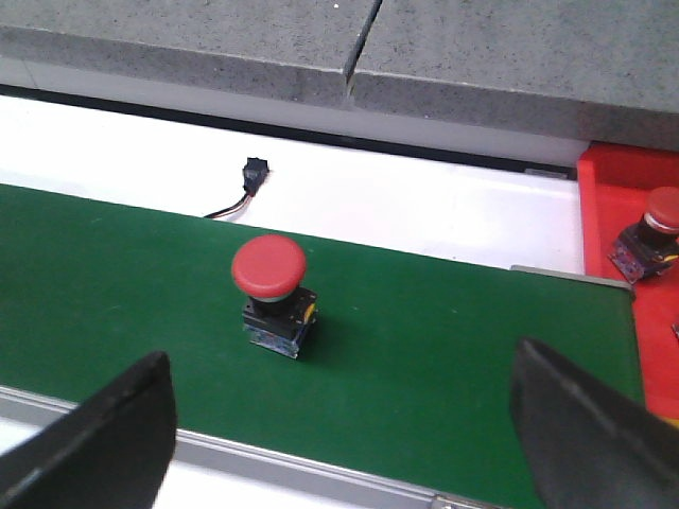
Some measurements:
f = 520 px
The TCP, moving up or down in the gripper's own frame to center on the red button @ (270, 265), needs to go 0.029 m down.
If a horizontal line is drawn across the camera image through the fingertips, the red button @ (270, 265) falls above it.
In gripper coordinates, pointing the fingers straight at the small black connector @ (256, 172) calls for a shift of 0.081 m left and 0.040 m down.
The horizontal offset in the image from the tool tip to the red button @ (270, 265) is 0.036 m left.
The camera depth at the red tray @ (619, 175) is 0.476 m.
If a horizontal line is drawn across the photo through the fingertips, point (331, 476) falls below it.
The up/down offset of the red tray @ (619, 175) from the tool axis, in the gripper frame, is 0.039 m down.
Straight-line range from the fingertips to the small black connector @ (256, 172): 0.397 m.
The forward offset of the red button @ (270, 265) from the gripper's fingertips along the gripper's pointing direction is 0.135 m.
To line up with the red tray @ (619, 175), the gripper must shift right.
